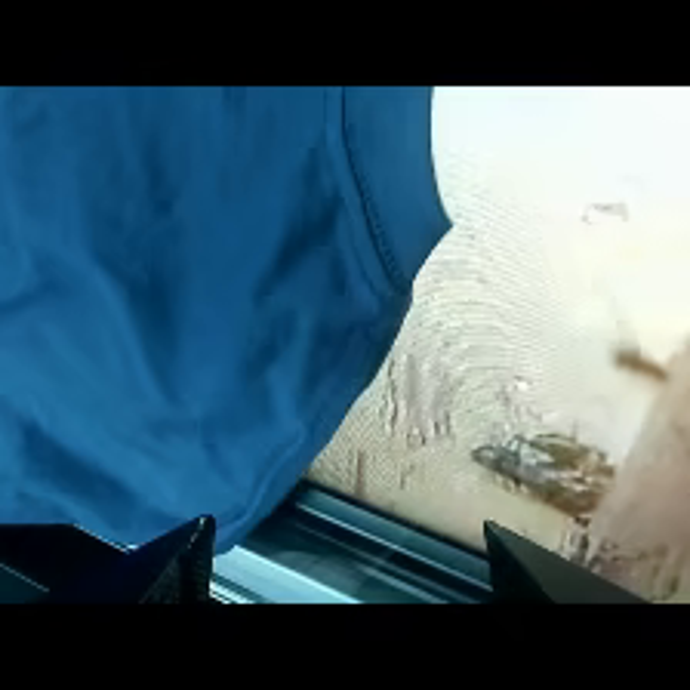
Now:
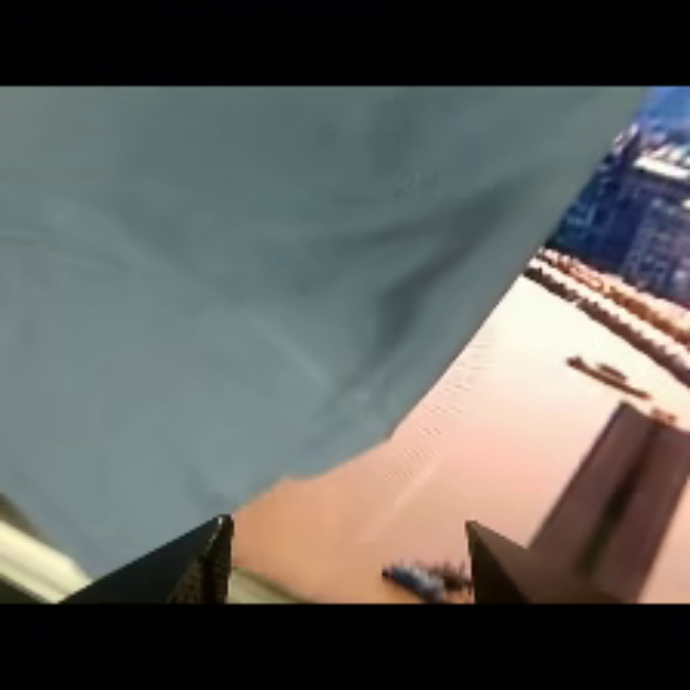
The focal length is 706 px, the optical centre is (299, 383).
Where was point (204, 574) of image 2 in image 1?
on the gripper
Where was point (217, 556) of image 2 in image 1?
on the gripper
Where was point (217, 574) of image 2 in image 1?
on the gripper
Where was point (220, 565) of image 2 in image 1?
on the gripper
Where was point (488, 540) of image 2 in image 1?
on the gripper
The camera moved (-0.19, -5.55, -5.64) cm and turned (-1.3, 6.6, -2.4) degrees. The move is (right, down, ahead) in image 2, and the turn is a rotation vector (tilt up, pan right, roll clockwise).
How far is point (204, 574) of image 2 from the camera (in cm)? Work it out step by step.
Match in image 1: it moves with the camera, so can't triangulate
Depth by eye ≈ 16.8 cm
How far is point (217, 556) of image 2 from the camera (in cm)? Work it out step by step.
Match in image 1: it moves with the camera, so can't triangulate
Depth by eye ≈ 17.9 cm
